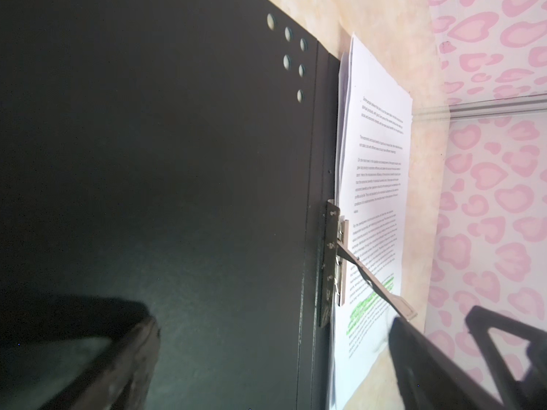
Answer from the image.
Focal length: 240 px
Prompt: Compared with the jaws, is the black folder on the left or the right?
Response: left

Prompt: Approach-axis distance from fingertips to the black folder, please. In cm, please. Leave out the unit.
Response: 2.2

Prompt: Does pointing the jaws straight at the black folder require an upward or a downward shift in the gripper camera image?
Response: up

